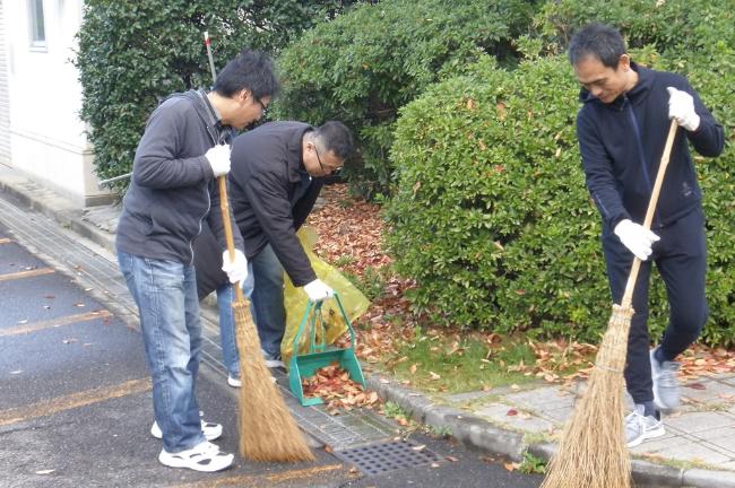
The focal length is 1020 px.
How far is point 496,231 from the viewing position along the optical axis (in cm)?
634

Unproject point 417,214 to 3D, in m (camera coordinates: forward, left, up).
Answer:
(6.50, -0.32, 0.19)

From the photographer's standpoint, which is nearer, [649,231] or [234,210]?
[649,231]

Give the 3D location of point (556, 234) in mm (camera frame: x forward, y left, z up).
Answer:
(6070, -1128, 57)

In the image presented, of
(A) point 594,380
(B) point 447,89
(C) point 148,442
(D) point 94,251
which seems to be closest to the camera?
(A) point 594,380

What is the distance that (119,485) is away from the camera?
15.9ft

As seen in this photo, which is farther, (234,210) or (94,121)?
(94,121)

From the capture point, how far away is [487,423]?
523cm

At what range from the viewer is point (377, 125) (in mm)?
10086

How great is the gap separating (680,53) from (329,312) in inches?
118

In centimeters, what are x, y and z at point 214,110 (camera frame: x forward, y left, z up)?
(490, 74, 64)

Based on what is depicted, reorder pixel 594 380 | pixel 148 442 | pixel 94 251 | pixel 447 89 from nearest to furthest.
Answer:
1. pixel 594 380
2. pixel 148 442
3. pixel 447 89
4. pixel 94 251

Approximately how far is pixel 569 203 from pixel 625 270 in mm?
1373

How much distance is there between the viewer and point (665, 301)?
5992mm

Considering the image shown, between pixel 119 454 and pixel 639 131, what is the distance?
3029mm

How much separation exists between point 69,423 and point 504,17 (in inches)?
189

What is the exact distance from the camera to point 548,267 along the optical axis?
6.16 m

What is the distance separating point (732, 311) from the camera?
6020mm

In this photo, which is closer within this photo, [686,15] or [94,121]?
[686,15]

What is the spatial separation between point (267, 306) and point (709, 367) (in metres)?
2.70

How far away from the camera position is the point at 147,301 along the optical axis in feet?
15.8

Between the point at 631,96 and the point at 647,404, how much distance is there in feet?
4.76

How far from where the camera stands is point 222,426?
5.62 meters
